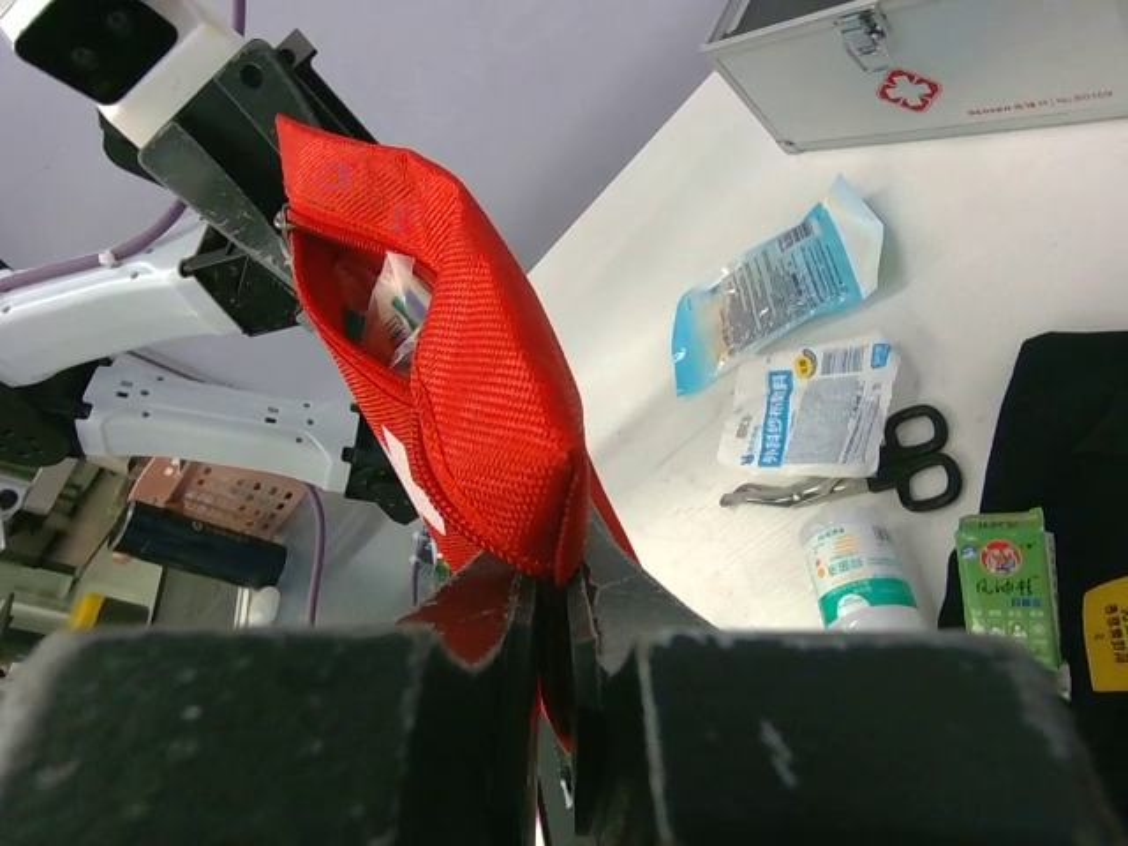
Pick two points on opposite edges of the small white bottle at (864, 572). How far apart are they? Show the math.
Real size ≈ 4.3 cm
Edge pixels: (816, 593), (899, 558)
Size in the image = √((899 − 816)² + (593 − 558)²) = 90 px
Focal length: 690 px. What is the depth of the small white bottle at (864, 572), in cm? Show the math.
Depth = focal length × real size / size in the image = 690 × 4.3 / 90 = 33.0 cm
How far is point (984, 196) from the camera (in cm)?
41.1
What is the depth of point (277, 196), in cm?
25.4
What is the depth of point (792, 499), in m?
0.420
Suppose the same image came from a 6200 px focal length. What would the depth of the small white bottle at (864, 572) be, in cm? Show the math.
Depth = focal length × real size / size in the image = 6200 × 4.3 / 90 = 296.2 cm
